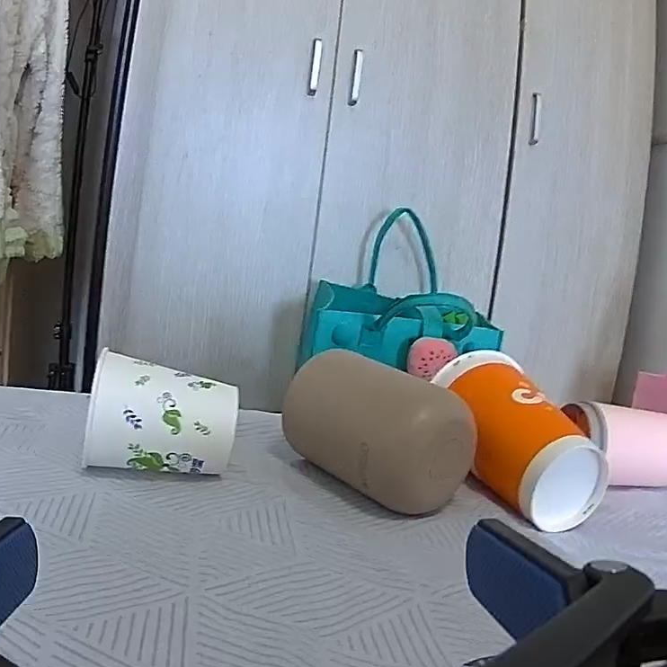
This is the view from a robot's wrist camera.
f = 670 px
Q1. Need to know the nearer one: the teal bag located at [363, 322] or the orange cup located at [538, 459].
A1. orange cup

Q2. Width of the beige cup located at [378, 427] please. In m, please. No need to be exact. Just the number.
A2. 0.07

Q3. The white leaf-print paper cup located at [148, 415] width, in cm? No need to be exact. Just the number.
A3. 8

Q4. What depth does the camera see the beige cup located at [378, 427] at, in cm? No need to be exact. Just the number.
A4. 36

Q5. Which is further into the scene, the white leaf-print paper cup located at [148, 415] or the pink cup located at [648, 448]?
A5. pink cup

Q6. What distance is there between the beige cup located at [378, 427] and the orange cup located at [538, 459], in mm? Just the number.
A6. 98

